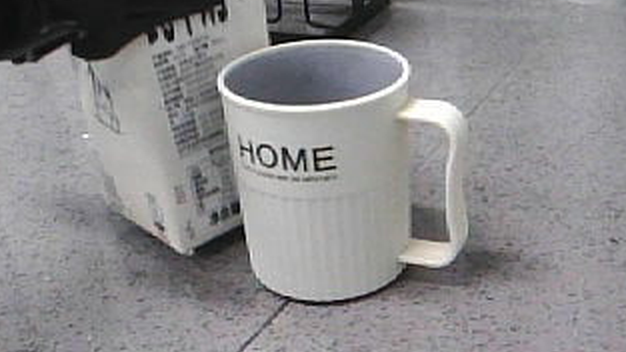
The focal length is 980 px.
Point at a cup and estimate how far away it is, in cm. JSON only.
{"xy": [319, 111], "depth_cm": 39.1}
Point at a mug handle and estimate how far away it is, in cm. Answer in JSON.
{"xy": [425, 111], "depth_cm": 41.3}
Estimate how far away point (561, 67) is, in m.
0.675
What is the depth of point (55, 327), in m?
0.436
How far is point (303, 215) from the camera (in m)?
0.416
